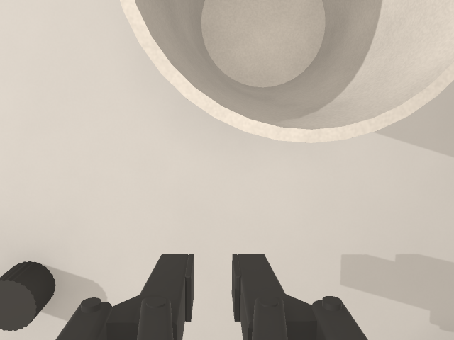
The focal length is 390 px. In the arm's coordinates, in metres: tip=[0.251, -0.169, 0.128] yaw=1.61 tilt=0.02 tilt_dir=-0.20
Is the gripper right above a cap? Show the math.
Cap: at (24, 294)
Where the gripper would land: (213, 223)
Error right in the image ≈ -0.081 m
Error up in the image ≈ -0.025 m
Image right, in the arm's axes = (cos(yaw), sin(yaw)) = (cos(1.61), sin(1.61)) = (-0.039, 0.999)
Image up, in the arm's axes = (-sin(yaw), cos(yaw)) = (-0.999, -0.039)
Move = error right × image right + error up × image up = -0.081 × (-0.039, 0.999) + (-0.025) × (-0.999, -0.039) = (0.028, -0.080) m
Goal = tip + move = (0.251, -0.169) + (0.028, -0.080) = (0.279, -0.249) m
Distance to move = √(0.028² + (-0.080)²) = 0.085 m
Lined up (within 0.02 m)? 0.085 ≥ 0.02, so no
